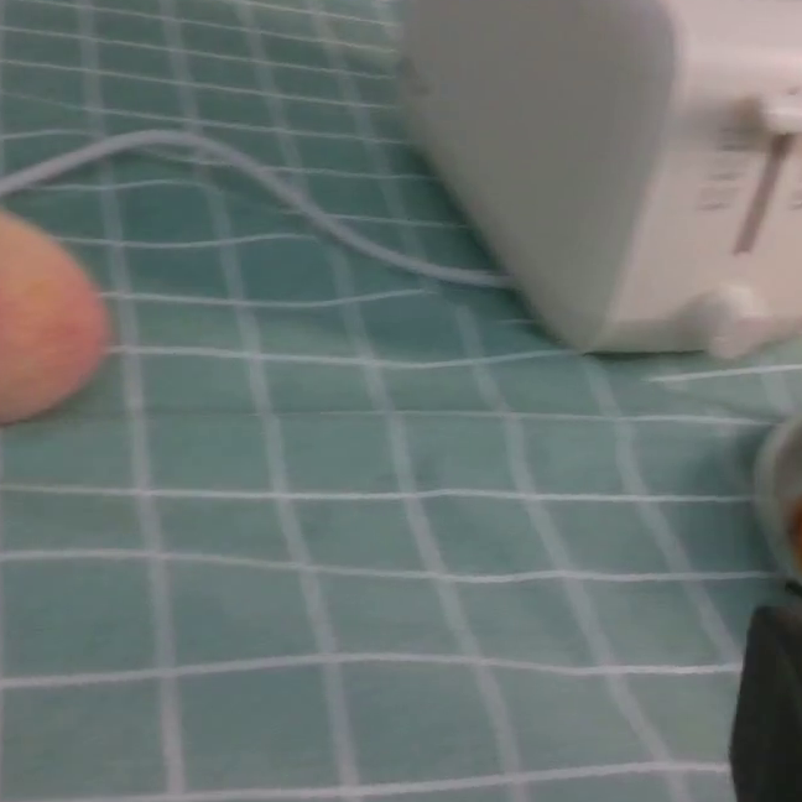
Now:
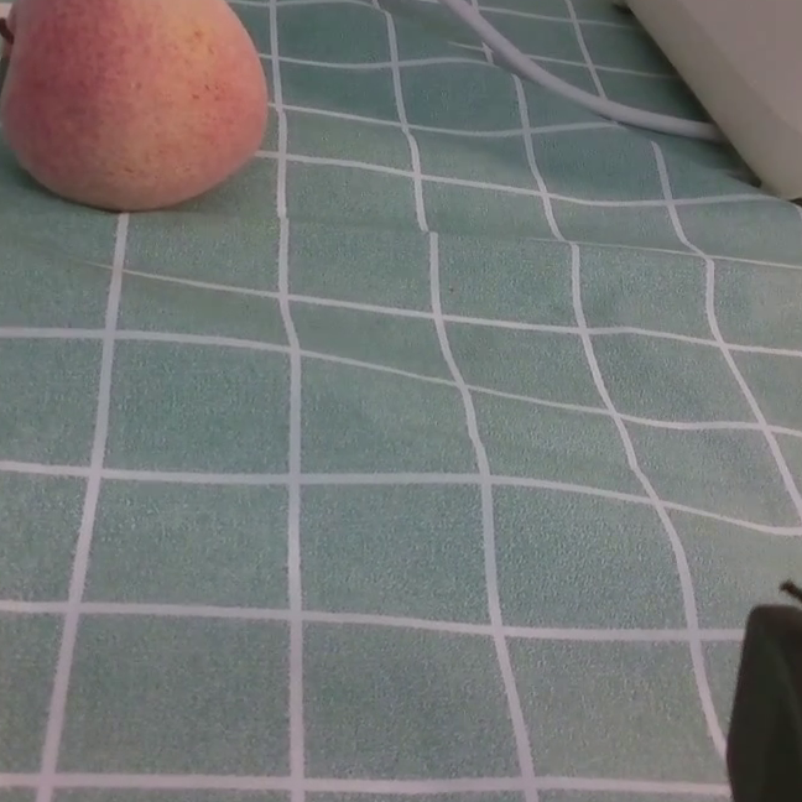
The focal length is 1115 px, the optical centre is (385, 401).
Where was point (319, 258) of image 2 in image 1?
[175, 451]
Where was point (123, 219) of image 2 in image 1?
out of view
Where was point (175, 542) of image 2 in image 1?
[66, 749]
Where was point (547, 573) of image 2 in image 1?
[386, 735]
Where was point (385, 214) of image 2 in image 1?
[230, 400]
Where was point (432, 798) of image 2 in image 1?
out of view
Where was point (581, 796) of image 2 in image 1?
out of view
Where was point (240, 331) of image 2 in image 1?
[109, 535]
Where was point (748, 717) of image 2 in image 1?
on the gripper
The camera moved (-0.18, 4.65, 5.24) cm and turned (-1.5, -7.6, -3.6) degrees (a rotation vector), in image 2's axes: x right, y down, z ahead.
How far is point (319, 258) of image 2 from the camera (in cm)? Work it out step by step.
Match in image 1: (175, 451)
Lens distortion: small
With the camera's turn undone = (175, 451) rotated by (1.5, 7.6, 3.6) degrees = (324, 413)
Shift in y = 413 - 258 = 155 px
Pixels from centre = 413 - 401 = 12 px
Depth = (focal length · move down - pixels from centre · move ahead) / shift = (1115 · 4.65 - 12 · 5.24) / 155 = (5184.75 - 62.88) / 155 = 5121.87 / 155 = 33.0 cm
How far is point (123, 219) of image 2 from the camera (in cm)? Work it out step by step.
Match in image 1: out of view, so can't triangulate
Depth ≈ 31.7 cm
